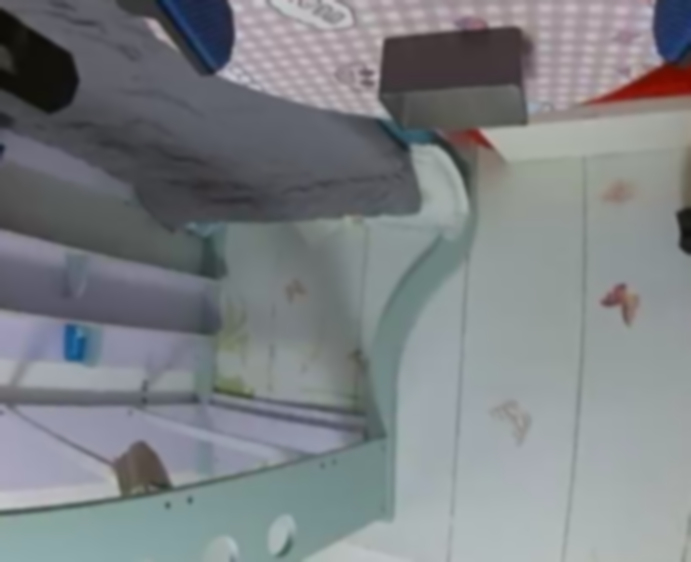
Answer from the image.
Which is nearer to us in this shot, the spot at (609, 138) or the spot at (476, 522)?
The spot at (609, 138).
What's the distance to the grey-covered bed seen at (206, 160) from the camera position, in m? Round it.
1.5m.
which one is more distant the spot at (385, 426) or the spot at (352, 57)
The spot at (385, 426).
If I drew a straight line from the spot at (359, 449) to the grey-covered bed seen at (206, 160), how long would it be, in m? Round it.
1.0m.
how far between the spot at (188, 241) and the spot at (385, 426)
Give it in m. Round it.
1.2m.
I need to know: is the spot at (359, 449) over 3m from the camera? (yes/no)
No.
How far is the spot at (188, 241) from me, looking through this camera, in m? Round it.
2.3m.
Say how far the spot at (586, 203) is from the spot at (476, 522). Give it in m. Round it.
1.1m.
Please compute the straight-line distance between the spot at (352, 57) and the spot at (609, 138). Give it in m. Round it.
1.2m.
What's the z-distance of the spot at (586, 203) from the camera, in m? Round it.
1.5m.
